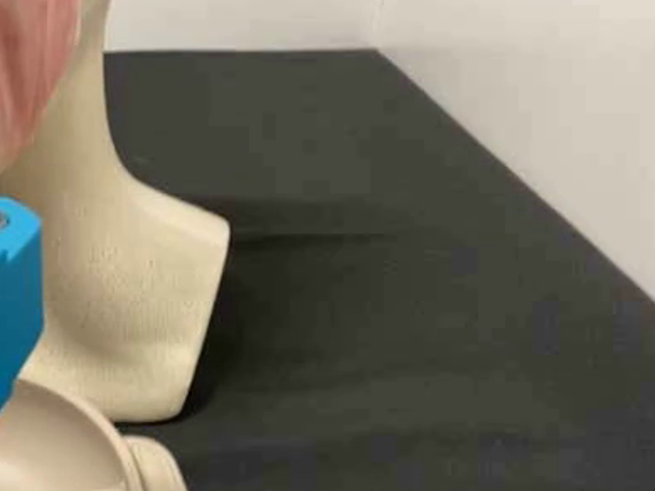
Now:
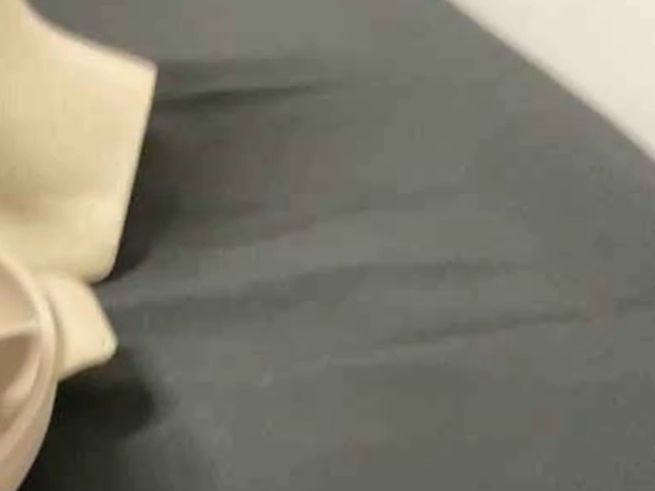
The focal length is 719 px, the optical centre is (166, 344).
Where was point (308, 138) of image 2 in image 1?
[365, 289]
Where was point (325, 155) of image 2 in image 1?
[381, 308]
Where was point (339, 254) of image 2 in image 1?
[396, 414]
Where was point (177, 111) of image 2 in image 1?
[242, 253]
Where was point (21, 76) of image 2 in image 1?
[115, 233]
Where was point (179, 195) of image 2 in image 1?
[243, 338]
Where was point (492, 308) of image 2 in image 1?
[546, 486]
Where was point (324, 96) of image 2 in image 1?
[378, 247]
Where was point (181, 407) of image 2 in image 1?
out of view
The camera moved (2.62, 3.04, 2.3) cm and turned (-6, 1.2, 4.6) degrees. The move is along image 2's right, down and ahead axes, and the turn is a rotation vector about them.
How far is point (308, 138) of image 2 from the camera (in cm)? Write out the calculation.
Same point in image 1: (365, 289)
Lens distortion: small
Without the rotation = (365, 289) rotated by (6, -1.2, -4.6) degrees = (344, 198)
Shift in y = 198 - 138 = 60 px
Pixels from centre = 198 - 344 = -146 px
Depth = (focal length × move down - pixels from centre × move ahead) / shift = (719 × 3.04 - (-146) × 2.3) / 60 = (2185.76 - (-335.8)) / 60 = 2521.56 / 60 = 42.0 cm
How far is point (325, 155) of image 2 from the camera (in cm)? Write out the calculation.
Same point in image 1: (381, 308)
Lens distortion: small
Without the rotation = (381, 308) rotated by (6, -1.2, -4.6) degrees = (361, 216)
Shift in y = 216 - 155 = 61 px
Pixels from centre = 216 - 344 = -128 px
Depth = (focal length × move down - pixels from centre × move ahead) / shift = (719 × 3.04 - (-128) × 2.3) / 61 = (2185.76 - (-294.4)) / 61 = 2480.16 / 61 = 40.7 cm
